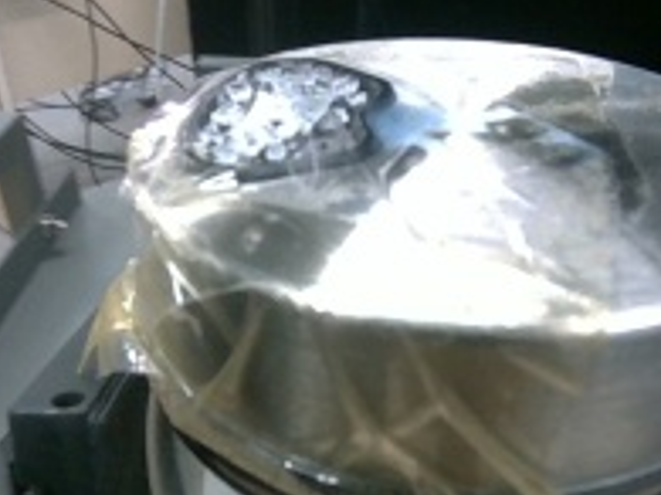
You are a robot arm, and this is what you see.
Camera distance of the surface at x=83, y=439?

The surface at x=83, y=439 sits about 72 mm away.

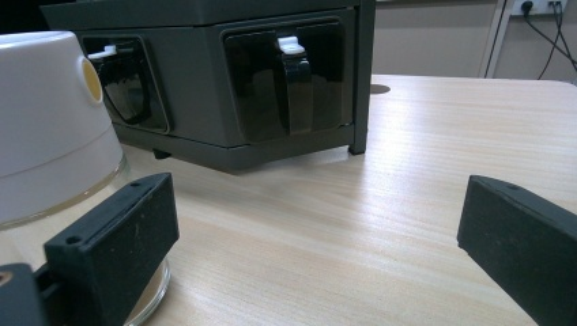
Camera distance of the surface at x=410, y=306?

The surface at x=410, y=306 sits about 77 mm away.

